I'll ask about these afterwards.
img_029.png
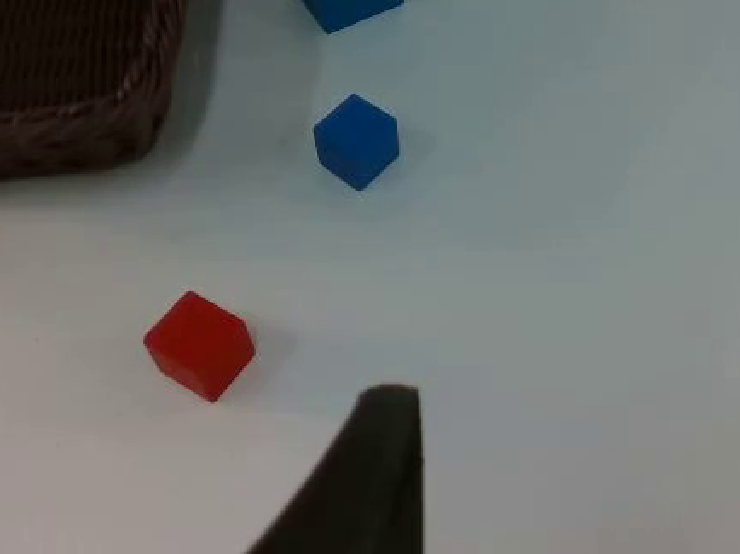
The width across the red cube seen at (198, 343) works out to 4.0 centimeters.
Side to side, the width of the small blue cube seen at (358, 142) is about 4.1 centimeters.
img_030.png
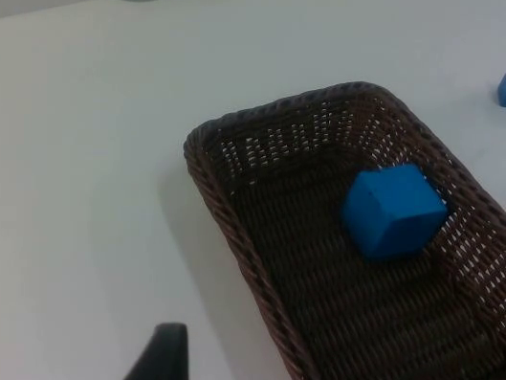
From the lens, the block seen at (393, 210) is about 43.1 centimeters away.
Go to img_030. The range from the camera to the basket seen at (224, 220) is 42.4 centimeters.
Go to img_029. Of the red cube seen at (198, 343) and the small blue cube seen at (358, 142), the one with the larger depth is the small blue cube.
